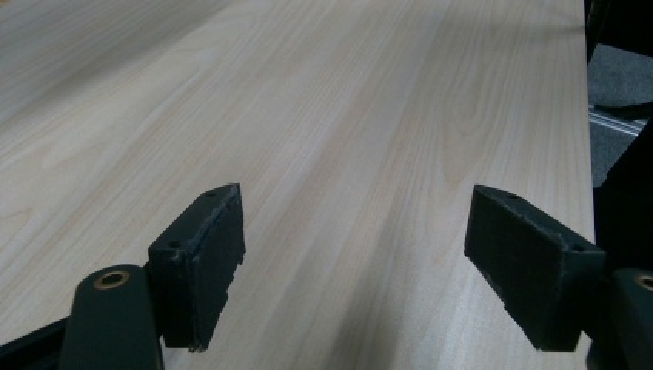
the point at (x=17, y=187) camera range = 15 centimetres.
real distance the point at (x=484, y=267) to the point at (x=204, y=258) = 7 centimetres.
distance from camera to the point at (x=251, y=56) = 21 centimetres.
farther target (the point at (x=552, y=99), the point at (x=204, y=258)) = The point at (x=552, y=99).
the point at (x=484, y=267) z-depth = 9 centimetres.
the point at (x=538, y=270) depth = 7 centimetres.
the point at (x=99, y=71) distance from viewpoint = 20 centimetres.
